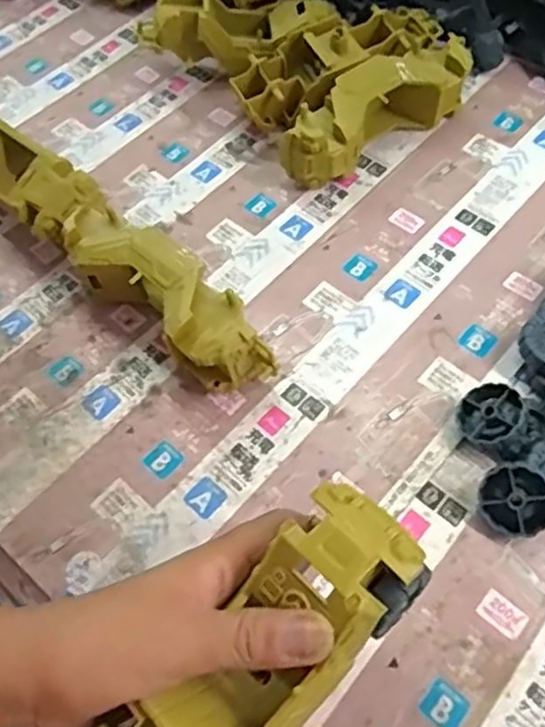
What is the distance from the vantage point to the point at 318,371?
444mm

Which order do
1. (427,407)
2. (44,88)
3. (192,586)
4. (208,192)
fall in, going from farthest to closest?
(44,88), (208,192), (427,407), (192,586)

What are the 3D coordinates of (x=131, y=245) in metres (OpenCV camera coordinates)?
(-0.090, -0.076, 0.435)

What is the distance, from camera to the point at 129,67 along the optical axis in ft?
2.07

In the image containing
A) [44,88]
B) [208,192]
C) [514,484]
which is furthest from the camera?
[44,88]

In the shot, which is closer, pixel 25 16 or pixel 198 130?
pixel 198 130

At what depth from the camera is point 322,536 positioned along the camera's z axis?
292mm

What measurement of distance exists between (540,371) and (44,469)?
1.001ft

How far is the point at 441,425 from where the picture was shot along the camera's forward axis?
420mm

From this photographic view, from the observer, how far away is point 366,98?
0.50 metres

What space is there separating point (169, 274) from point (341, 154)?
16.8 centimetres

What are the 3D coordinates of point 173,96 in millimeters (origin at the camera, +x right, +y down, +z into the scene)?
(-88, -238, 603)

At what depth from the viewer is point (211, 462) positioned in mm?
418

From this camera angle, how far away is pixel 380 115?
54.3 cm

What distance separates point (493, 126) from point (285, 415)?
0.30 m

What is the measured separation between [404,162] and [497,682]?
1.192 ft

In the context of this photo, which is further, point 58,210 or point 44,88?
point 44,88

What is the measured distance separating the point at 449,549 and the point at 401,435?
0.230 feet

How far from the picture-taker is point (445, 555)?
38.4 centimetres

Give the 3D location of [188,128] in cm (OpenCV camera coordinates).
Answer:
(-7.1, -20.0, 57.6)

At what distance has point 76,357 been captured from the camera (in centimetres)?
46.1

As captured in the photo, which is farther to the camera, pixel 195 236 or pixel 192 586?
pixel 195 236

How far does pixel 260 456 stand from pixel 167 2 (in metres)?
0.41
